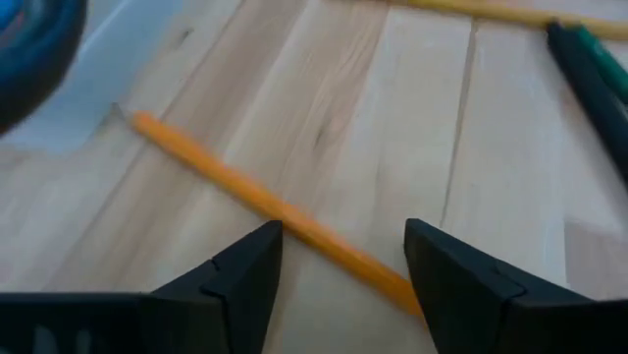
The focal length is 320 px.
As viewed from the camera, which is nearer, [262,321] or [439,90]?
[262,321]

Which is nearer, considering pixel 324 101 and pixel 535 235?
pixel 535 235

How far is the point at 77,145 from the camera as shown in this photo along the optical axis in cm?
12.5

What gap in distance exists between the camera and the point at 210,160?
12.0cm

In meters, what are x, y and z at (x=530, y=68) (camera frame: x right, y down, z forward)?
(0.099, -0.052, 0.145)

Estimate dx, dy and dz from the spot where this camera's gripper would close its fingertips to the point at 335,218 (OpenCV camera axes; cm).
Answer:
(-0.3, -0.5, 0.3)

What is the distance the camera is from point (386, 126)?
13.0cm

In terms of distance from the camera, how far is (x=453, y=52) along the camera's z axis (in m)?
0.149

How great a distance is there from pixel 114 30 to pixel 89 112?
46mm

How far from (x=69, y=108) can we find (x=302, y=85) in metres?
0.099

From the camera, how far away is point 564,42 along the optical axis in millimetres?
147

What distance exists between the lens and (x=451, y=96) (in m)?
0.137

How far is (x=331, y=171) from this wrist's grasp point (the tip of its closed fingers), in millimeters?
25

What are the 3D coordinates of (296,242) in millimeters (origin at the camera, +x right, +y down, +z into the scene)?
(-7, 21, 109)

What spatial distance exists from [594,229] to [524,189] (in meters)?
0.026

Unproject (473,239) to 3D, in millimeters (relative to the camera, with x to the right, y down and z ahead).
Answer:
(54, 20, 110)

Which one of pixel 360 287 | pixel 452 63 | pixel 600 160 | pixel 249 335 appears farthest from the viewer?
pixel 452 63

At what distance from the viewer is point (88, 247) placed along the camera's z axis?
0.108 meters

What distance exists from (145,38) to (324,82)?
89mm

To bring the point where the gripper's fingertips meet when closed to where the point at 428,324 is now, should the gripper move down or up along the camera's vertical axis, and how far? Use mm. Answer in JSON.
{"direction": "down", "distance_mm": 22}

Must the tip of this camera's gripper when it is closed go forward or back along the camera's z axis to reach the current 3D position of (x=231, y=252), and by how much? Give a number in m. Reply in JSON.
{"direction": "back", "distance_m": 0.031}

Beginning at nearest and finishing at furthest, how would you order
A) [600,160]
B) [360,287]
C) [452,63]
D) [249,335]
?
[249,335]
[360,287]
[600,160]
[452,63]

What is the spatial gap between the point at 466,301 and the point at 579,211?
0.078m

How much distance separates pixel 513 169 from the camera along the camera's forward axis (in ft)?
0.400

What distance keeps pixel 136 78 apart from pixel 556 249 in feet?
0.590

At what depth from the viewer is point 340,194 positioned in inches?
4.60

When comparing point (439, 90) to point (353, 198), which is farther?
point (439, 90)
